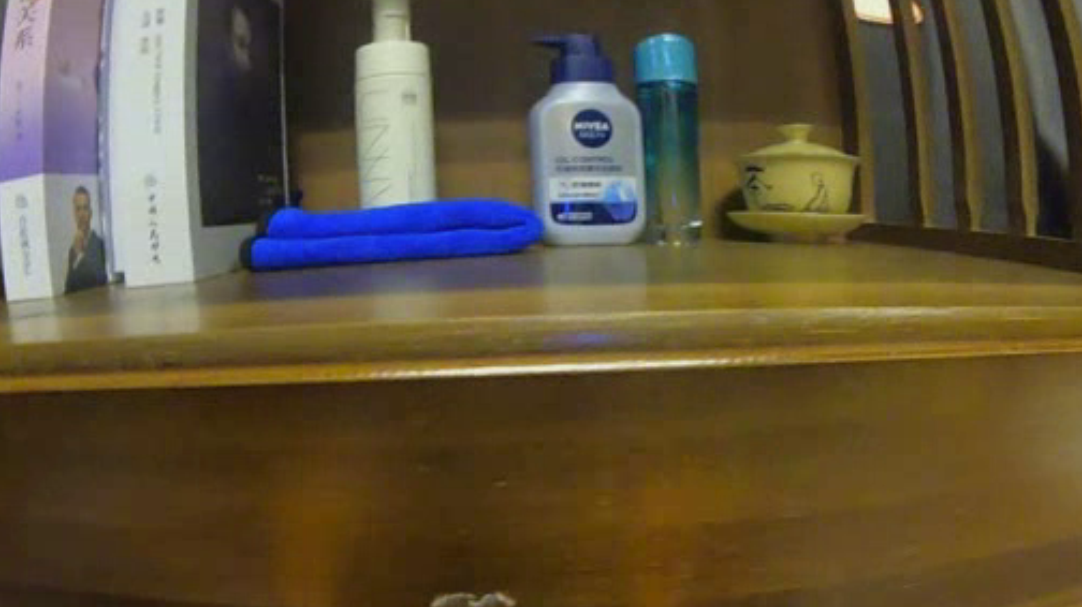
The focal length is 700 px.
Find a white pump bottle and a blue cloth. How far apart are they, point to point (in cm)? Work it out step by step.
White pump bottle: pixel (393, 97), depth ≈ 34.4 cm
Blue cloth: pixel (460, 226), depth ≈ 32.1 cm
Gap across the image ≈ 10.0 cm
Depth gap = 34.4 - 32.1 = 2.3 cm
Straight-line distance = √(gap across the image² + depth gap²) = √(10.0² + 2.3²) = 10.3 cm
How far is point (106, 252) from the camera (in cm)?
31.5
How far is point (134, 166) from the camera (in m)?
0.264
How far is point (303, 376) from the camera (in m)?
0.135
